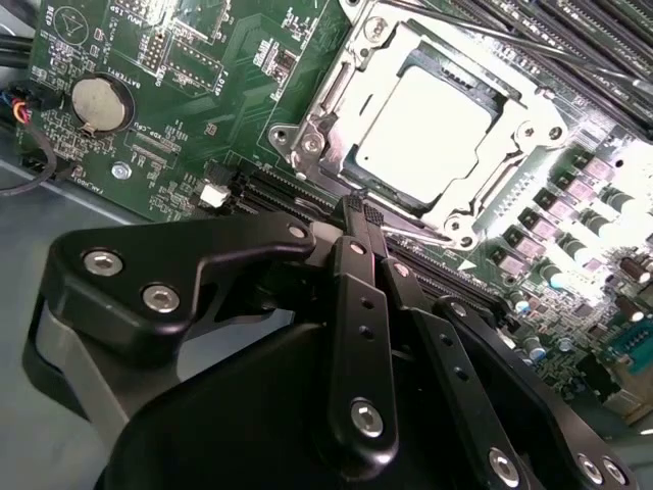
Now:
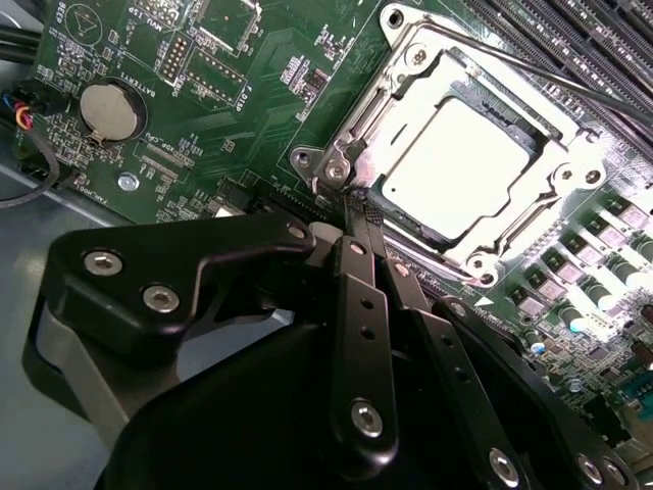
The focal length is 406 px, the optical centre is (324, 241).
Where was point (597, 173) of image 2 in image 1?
[559, 129]
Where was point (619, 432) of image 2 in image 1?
[610, 385]
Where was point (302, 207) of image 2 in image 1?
[284, 183]
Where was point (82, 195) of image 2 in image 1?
[79, 186]
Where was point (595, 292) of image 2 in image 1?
[572, 247]
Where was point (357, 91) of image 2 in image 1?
[325, 68]
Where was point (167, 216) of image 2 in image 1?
[160, 202]
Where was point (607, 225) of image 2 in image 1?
[574, 178]
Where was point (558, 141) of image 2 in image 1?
[518, 100]
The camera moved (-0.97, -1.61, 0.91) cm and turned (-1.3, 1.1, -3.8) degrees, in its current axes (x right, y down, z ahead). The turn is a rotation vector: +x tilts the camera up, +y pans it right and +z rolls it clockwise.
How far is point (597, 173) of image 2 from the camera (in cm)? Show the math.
Match in image 1: (559, 129)
Lens distortion: small
Without the rotation = (559, 129) rotated by (1.3, -1.1, 3.8) degrees = (557, 136)
Parallax in x = 557 - 597 = -40 px
Pixels from centre = 557 - 324 = 233 px
Depth = (focal length * move right - pixels from centre * move ahead) / parallax = (406 * (-0.97) - 233 * 0.91) / (-40) = (-393.82 - 212.03) / (-40) = -605.85 / (-40) = 15.1 cm
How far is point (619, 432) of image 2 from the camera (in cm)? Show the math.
Match in image 1: (610, 385)
Lens distortion: small
Without the rotation = (610, 385) rotated by (1.3, -1.1, 3.8) degrees = (587, 391)
Parallax in y = 391 - 432 = -41 px
Pixels from centre = 391 - 241 = 150 px
Depth = (focal length * move down - pixels from centre * move ahead) / parallax = (406 * (-1.61) - 150 * 0.91) / (-41) = (-653.66 - 136.5) / (-41) = -790.16 / (-41) = 19.3 cm
